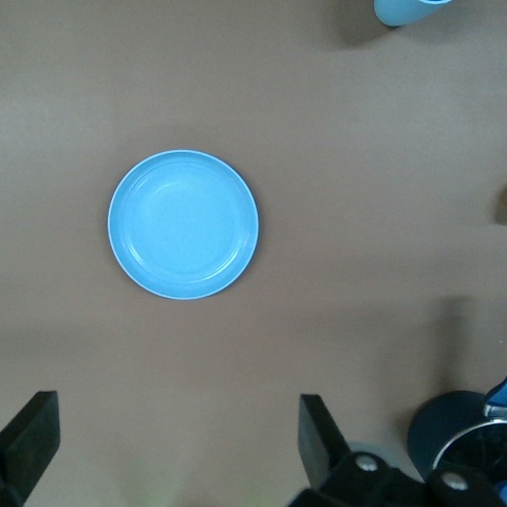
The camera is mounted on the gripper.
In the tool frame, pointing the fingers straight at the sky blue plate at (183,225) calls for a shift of 22 mm to the left and 54 mm up.
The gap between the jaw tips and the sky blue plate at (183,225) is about 410 mm.
